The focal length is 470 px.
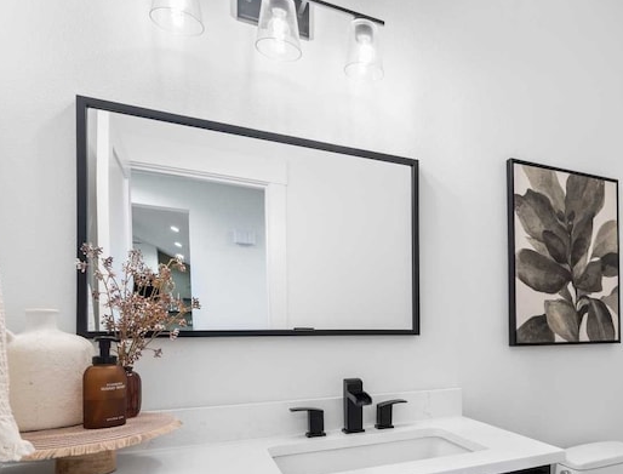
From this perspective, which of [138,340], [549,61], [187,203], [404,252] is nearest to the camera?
[138,340]

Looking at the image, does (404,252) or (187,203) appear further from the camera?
(404,252)

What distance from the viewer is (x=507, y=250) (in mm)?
1838

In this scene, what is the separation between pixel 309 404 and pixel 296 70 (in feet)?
3.52

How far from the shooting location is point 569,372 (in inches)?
75.9

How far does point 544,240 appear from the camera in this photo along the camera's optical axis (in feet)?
6.24

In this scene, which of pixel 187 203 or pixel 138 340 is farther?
pixel 187 203

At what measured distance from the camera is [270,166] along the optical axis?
150cm

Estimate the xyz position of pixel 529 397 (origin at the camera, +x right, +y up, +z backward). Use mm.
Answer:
(879, -646, -1826)

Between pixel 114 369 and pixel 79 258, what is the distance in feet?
1.14

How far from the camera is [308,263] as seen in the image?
4.97 ft

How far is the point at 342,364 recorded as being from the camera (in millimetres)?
1519

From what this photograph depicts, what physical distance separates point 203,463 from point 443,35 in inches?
66.0

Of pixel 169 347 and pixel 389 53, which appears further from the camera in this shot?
pixel 389 53

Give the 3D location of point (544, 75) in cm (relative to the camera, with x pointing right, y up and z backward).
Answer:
(101, 70, -202)

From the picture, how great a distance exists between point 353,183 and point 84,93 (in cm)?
83

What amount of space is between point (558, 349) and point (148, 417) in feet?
5.35

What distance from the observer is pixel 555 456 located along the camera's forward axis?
3.86 feet

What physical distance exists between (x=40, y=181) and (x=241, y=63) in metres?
0.67

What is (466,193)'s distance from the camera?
5.87 feet

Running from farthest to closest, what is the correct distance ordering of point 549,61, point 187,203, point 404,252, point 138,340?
point 549,61 > point 404,252 > point 187,203 > point 138,340

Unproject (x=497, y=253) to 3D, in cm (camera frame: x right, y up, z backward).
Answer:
(74, -7, -182)

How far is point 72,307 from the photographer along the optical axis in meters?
1.25
